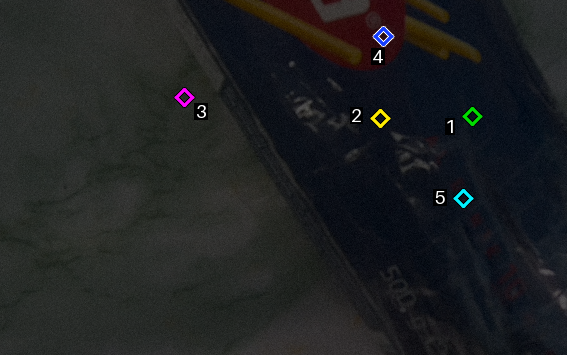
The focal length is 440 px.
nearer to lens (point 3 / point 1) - Point 1
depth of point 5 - 9.0 cm
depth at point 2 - 9.1 cm
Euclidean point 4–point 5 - 3.7 cm
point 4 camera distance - 9.0 cm
